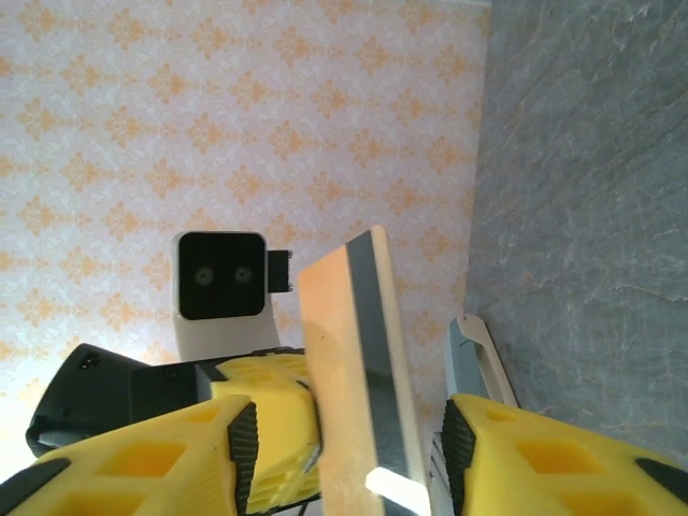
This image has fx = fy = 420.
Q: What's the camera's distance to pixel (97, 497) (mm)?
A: 57 mm.
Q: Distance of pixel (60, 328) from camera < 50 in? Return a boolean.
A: True
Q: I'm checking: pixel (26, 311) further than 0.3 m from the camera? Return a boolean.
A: True
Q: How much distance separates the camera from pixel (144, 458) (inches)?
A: 2.8 in.
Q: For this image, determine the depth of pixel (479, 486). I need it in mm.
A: 73 mm.
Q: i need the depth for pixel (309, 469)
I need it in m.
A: 0.133 m.
